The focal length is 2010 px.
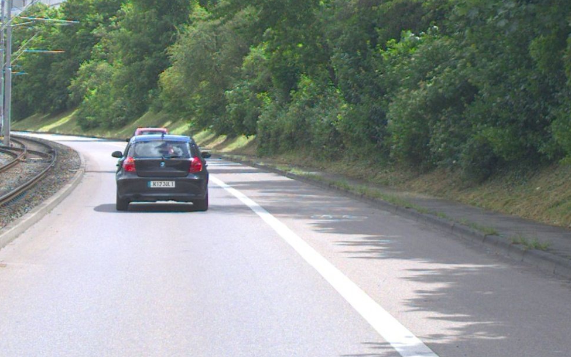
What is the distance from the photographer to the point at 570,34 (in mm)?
33200

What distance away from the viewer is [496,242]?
27.6 meters

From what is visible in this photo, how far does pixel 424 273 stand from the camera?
2219cm

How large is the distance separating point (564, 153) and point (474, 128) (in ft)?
16.2

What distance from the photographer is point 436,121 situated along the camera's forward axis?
42.9m

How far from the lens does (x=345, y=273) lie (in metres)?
22.0

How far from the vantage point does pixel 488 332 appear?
51.9 feet

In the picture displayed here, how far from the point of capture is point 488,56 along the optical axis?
39584 mm

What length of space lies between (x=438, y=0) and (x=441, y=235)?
51.4ft

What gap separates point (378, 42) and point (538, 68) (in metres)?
18.4

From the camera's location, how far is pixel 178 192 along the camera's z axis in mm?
35830

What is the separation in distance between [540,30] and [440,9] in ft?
51.1

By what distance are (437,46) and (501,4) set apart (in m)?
8.27

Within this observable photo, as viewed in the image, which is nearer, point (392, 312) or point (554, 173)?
point (392, 312)

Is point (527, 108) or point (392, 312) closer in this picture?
point (392, 312)

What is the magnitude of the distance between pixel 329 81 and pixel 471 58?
1199 inches

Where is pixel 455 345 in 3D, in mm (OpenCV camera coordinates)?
(1250, 1218, 14775)

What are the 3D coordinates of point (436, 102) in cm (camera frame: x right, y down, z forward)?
(308, -154, 4112)

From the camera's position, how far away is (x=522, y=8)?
3344 centimetres

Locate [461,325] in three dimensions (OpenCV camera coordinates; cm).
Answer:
(143, 118, 1634)
